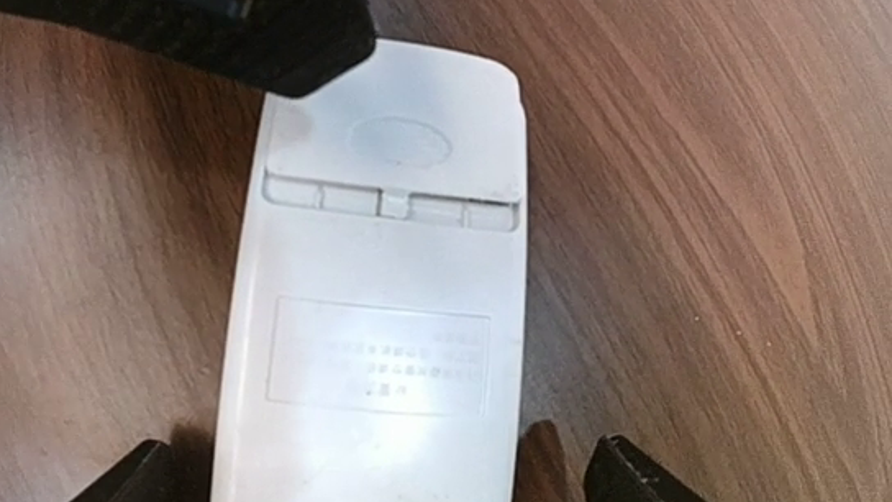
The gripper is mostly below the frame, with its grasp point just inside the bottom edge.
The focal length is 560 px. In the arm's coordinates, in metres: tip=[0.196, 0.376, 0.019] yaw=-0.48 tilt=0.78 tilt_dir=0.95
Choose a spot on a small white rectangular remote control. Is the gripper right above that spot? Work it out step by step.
Small white rectangular remote control: at (364, 455)
Where the gripper would land: (384, 478)
Offset right in the image ≈ -0.005 m
Offset up in the image ≈ 0.007 m
Image right, in the arm's axes = (cos(yaw), sin(yaw)) = (cos(-0.48), sin(-0.48)) = (0.887, -0.462)
Image up, in the arm's axes = (-sin(yaw), cos(yaw)) = (0.462, 0.887)
Move = offset right × image right + offset up × image up = -0.005 × (0.887, -0.462) + 0.007 × (0.462, 0.887) = (-0.001, 0.009) m
New position = tip + move = (0.196, 0.376) + (-0.001, 0.009) = (0.195, 0.385) m
Distance to move = √((-0.001)² + 0.009²) = 0.009 m
Lined up (within 0.02 m)? 0.009 < 0.02, so yes
